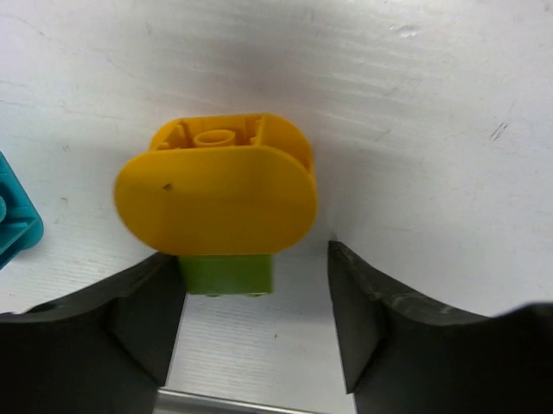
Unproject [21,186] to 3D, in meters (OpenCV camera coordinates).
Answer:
(-0.105, -0.010, 0.142)

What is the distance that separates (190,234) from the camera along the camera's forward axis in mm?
110

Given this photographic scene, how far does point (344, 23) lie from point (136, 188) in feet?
0.27

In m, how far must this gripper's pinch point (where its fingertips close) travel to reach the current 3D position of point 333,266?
0.04

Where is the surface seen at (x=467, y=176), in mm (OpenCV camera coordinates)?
(75, -13, 129)

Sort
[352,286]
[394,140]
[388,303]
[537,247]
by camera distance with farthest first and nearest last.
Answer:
[537,247] > [394,140] > [352,286] > [388,303]

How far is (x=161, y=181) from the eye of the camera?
100 millimetres

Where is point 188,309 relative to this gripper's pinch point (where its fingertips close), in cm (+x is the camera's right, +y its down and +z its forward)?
(-3.8, 3.6, 2.9)

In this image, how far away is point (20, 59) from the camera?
0.375 ft

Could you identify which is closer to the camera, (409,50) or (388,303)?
(388,303)

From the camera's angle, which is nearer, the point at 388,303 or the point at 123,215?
the point at 388,303

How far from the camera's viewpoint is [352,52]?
0.11 meters

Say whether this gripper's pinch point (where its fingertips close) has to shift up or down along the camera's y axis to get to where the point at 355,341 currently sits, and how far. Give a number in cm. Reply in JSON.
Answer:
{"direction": "down", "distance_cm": 2.2}

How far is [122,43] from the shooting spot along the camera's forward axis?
4.33 inches

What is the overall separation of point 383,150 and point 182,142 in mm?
72

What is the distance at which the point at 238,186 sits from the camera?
4.00 inches

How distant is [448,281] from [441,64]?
0.325 ft

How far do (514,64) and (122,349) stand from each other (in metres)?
0.14

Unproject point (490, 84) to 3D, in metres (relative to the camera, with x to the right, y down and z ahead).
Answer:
(0.073, -0.041, 0.111)

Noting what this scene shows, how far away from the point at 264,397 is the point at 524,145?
20.2 cm

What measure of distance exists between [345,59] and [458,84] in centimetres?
3.9

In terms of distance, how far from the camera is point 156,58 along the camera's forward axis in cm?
11.2

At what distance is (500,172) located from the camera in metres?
0.13

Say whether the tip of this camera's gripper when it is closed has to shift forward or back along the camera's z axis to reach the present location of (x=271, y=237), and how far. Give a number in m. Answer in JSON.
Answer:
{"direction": "back", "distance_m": 0.040}

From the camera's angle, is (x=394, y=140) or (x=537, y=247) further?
(x=537, y=247)

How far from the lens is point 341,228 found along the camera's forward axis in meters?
0.14

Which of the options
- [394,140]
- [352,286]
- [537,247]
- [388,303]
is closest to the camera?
[388,303]
